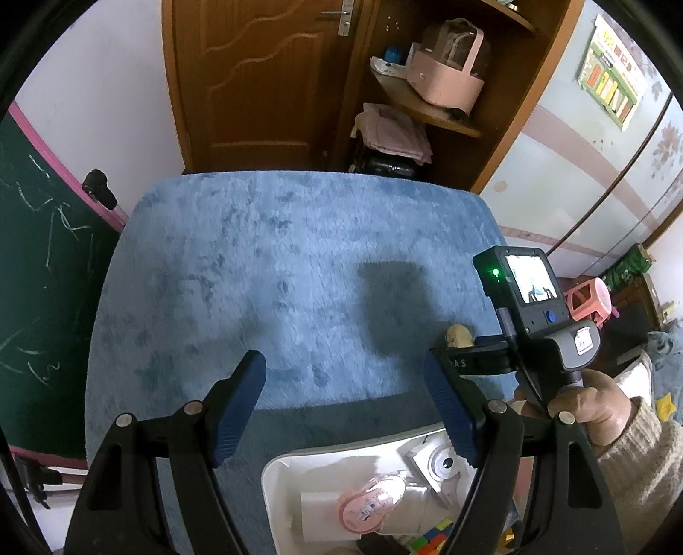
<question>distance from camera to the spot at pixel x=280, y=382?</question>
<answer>9.9 inches or so.</answer>
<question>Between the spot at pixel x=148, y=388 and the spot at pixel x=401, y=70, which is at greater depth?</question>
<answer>The spot at pixel x=401, y=70 is further away.</answer>
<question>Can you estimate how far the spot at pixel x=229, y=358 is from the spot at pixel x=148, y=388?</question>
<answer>Around 4.2 inches.</answer>
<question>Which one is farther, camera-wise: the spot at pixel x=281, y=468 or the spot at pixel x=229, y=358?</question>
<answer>the spot at pixel x=229, y=358</answer>
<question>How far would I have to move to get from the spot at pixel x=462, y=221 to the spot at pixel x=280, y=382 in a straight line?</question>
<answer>The distance is about 15.1 inches.</answer>
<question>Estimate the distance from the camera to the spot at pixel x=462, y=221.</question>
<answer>Roughly 16.4 inches.</answer>
